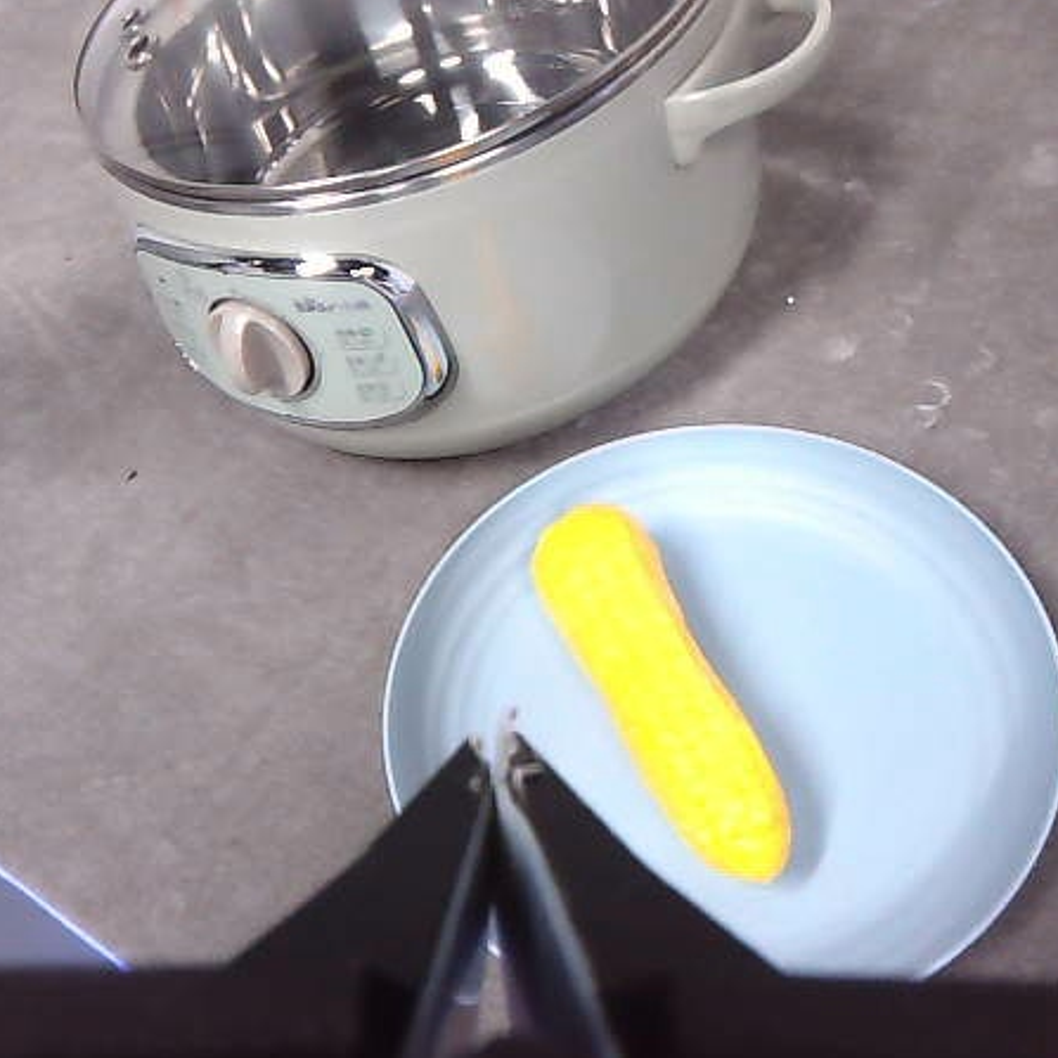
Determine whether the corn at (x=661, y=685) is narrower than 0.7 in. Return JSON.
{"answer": false}

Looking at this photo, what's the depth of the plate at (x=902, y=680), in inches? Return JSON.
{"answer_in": 13.0}

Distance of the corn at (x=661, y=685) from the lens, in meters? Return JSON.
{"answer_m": 0.322}

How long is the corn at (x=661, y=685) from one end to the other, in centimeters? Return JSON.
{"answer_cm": 12.9}

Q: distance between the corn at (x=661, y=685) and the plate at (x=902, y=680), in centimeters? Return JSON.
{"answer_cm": 7.6}

